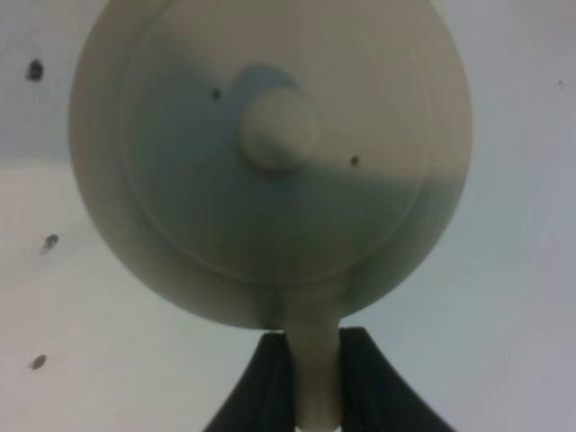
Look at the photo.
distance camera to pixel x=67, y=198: 22.0 centimeters.
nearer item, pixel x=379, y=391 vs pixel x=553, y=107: Pixel x=379, y=391.
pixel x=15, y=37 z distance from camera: 16.9 centimeters.
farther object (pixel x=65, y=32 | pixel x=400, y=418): Pixel x=65, y=32.
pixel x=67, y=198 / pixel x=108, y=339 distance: 10.8 centimeters.
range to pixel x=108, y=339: 29.8 centimeters.
